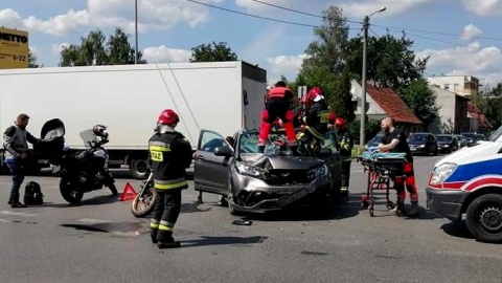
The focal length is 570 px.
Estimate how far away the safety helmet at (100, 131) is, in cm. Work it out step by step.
Edge pixels: (92, 129), (106, 129)
Real size ≈ 32.1 cm
Apparent size = 106 - 92 = 14 px
Distance = focal length × real size / apparent size = 570 × 32.1 / 14 = 1306.9 cm
